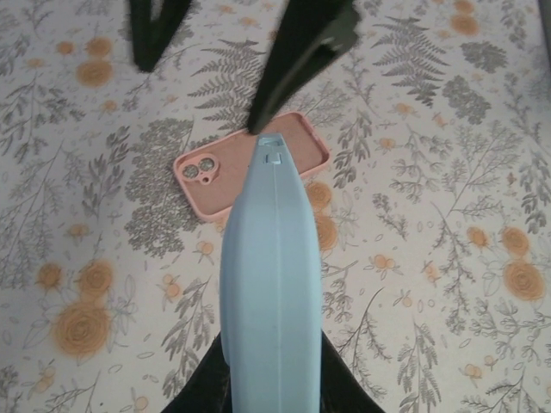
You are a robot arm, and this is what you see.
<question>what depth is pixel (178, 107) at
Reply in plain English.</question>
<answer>Pixel (178, 107) has a depth from the camera of 40.4 cm.</answer>
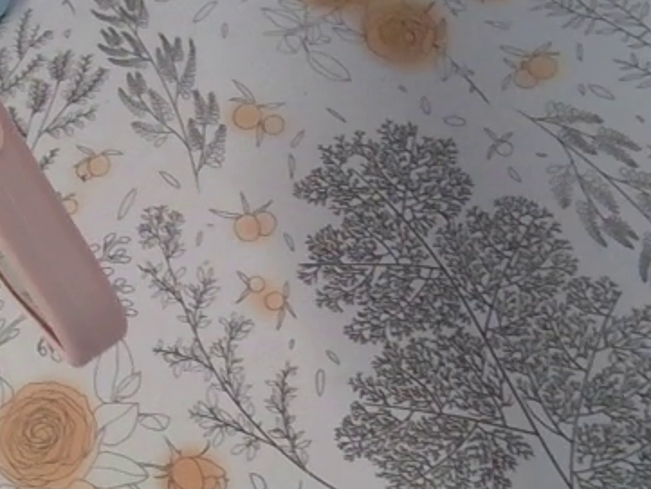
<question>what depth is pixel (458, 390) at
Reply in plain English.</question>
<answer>Pixel (458, 390) has a depth from the camera of 26.0 cm.</answer>
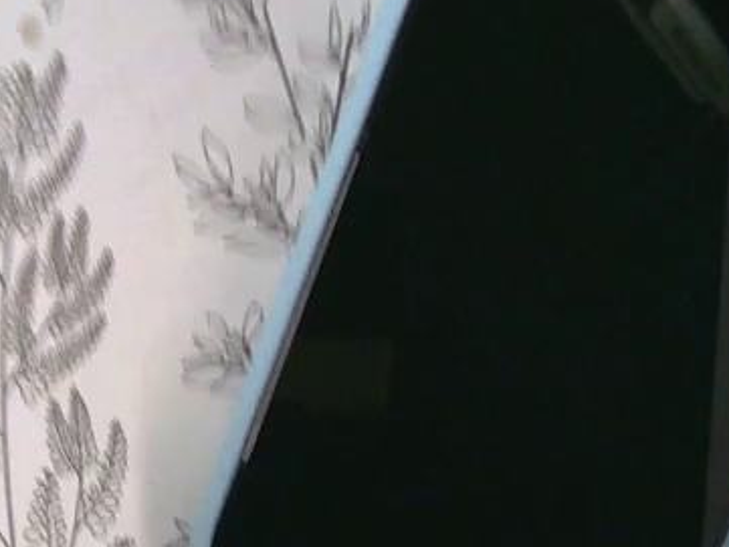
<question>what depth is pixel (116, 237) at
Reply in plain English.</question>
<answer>Pixel (116, 237) has a depth from the camera of 12.9 cm.</answer>
